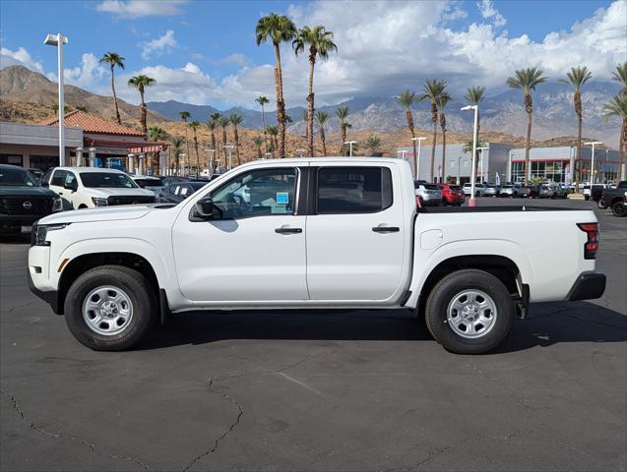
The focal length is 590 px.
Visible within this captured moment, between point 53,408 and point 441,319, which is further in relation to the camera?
point 441,319

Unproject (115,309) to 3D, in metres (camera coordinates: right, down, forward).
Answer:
(-1.97, 0.73, 5.85)

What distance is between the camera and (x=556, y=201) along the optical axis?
54.4 m

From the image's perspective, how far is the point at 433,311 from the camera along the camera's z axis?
5.72m

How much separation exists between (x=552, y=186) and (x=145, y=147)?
134 feet

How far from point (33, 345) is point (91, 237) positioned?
1.38 metres

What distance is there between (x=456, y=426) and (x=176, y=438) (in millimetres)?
1944

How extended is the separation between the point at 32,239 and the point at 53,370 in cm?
150

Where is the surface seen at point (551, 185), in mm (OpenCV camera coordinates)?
(24874, -5293, 61469)

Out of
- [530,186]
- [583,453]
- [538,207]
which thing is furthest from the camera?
[530,186]

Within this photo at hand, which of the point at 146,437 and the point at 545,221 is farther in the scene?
the point at 545,221

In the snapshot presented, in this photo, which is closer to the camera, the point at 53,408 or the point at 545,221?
the point at 53,408

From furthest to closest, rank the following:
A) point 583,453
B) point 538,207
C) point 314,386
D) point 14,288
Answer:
point 14,288 > point 538,207 > point 314,386 > point 583,453

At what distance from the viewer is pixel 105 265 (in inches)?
232

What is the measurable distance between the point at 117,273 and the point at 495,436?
12.3 ft

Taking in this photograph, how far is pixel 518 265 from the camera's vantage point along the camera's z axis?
570cm

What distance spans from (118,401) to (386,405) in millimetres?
2080

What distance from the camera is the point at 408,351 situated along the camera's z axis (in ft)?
19.5

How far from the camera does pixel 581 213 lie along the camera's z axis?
579 cm

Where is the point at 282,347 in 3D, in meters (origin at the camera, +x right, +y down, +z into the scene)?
(-0.32, 1.15, 6.04)

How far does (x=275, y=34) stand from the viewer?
38.0 meters

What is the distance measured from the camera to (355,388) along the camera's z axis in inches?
193

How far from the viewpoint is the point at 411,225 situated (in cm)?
568
